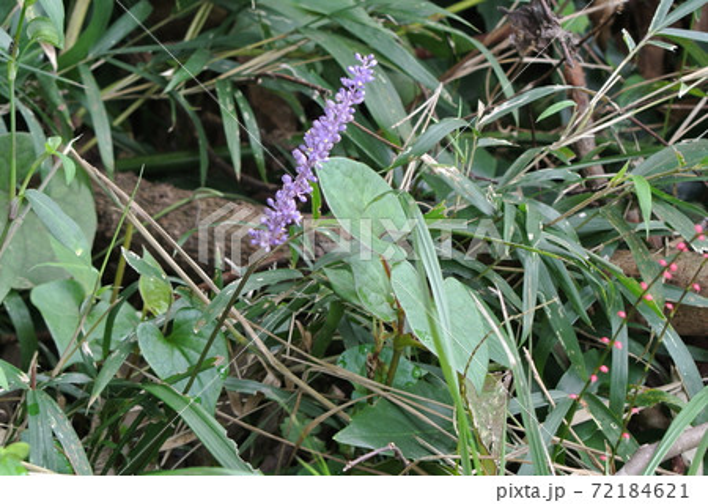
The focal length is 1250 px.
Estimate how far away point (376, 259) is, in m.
0.72
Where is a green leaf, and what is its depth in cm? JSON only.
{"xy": [441, 326], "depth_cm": 64.0}
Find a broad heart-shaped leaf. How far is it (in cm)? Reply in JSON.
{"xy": [460, 317], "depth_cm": 69.5}
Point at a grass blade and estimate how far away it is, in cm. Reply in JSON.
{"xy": [202, 427], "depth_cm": 68.8}
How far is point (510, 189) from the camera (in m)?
0.89
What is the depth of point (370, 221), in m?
0.72
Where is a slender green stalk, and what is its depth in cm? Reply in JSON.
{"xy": [221, 323], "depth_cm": 71.2}
